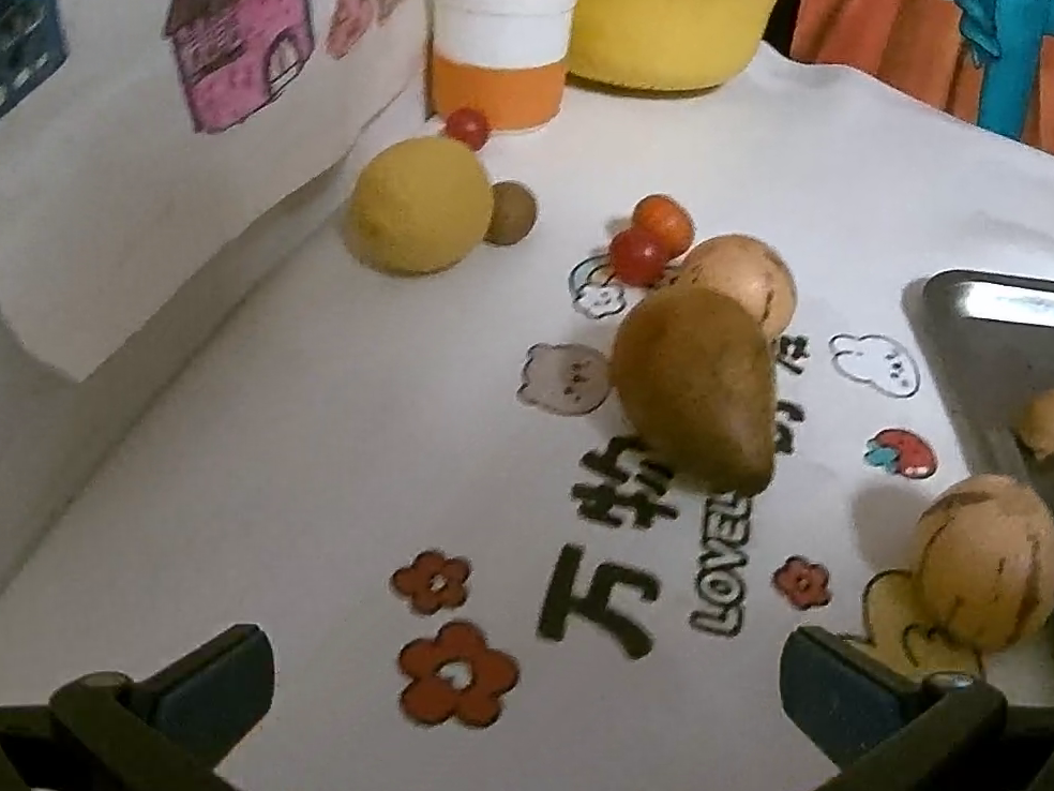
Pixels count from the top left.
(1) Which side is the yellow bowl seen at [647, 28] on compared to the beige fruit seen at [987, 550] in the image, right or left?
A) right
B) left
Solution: B
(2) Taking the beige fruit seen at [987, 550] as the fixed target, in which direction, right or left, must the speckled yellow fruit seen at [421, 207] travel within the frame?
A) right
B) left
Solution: A
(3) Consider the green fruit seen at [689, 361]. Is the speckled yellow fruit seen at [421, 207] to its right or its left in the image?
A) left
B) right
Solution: A
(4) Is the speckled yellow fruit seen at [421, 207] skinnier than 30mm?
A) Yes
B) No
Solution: B
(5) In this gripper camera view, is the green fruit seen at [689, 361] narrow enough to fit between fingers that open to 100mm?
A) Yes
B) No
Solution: A
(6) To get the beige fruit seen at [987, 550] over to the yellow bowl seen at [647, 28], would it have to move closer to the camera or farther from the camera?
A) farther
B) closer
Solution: A
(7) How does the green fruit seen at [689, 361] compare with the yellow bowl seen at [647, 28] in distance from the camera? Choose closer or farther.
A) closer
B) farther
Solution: A
